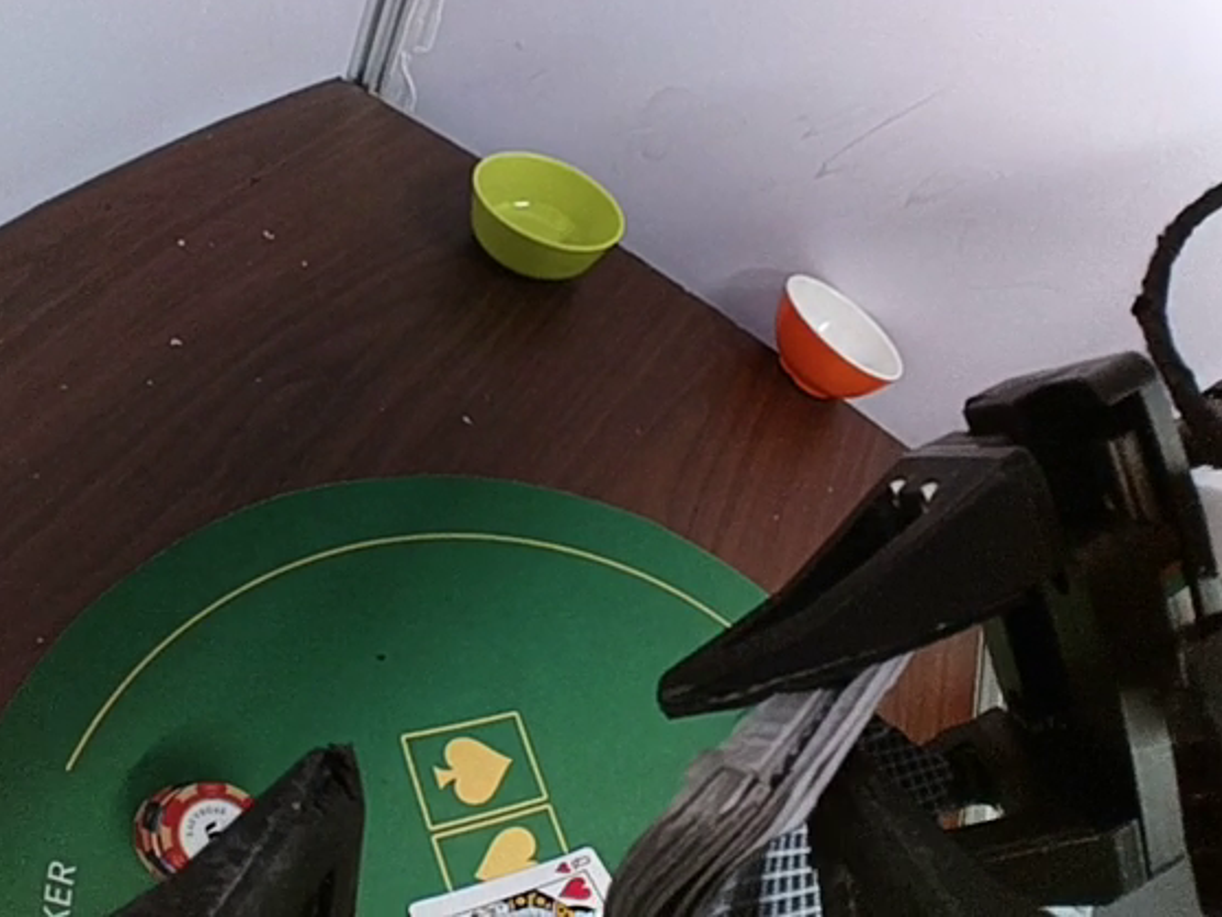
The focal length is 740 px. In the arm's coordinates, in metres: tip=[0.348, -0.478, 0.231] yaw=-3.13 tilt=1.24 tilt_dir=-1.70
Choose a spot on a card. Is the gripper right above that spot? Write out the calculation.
Card: pixel (569, 885)
Spot straight below the gripper: (382, 906)
Error right in the picture: about 0.076 m
Error up in the picture: about 0.017 m
Picture right, in the arm's axes = (cos(yaw), sin(yaw)) = (cos(-3.13), sin(-3.13)) = (-1.000, -0.012)
Picture up, in the arm's axes = (-sin(yaw), cos(yaw)) = (0.012, -1.000)
Move = error right * picture right + error up * picture up = 0.076 * (-1.000, -0.012) + 0.017 * (0.012, -1.000) = (-0.076, -0.018) m
Goal = tip + move = (0.348, -0.478) + (-0.076, -0.018) = (0.272, -0.496) m
Distance to move = sqrt((-0.076)^2 + (-0.018)^2) = 0.078 m
Lined up (within 0.02 m)? 0.078 >= 0.02, so no
